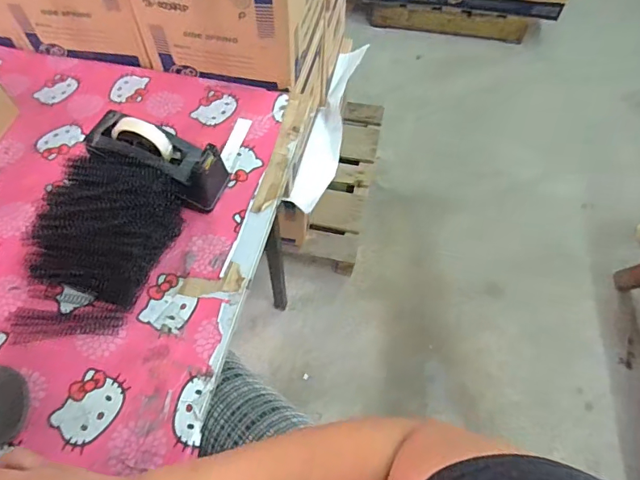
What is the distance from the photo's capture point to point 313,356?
1.287 meters

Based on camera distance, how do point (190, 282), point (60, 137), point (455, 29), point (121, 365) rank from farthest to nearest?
point (455, 29) → point (60, 137) → point (190, 282) → point (121, 365)

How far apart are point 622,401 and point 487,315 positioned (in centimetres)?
37.1

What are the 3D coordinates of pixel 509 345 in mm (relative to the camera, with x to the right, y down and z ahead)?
(529, 294, 1375)

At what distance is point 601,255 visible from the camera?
1498 mm

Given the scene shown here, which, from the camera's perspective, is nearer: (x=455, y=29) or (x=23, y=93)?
(x=23, y=93)

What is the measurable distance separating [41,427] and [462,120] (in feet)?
5.729

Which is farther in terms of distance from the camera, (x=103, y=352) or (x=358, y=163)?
(x=358, y=163)

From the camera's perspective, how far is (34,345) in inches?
22.82

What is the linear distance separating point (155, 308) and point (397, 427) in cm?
38.4

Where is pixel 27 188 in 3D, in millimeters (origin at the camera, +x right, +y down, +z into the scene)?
(-487, -85, 703)

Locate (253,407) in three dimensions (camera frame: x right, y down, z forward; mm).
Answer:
(-87, 211, 589)

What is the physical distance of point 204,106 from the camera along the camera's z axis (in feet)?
2.600

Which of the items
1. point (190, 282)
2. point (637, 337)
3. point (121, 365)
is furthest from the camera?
point (637, 337)

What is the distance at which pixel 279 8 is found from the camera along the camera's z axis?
0.675 m

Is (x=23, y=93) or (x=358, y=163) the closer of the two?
(x=23, y=93)

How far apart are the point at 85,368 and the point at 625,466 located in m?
1.313

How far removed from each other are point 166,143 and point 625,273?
1.351m

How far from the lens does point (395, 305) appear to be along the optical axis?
138.0 cm

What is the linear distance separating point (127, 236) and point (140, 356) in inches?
6.41

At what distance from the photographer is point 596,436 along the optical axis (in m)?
1.222

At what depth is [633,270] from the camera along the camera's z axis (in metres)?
1.378

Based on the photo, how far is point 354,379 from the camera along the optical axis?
49.79 inches
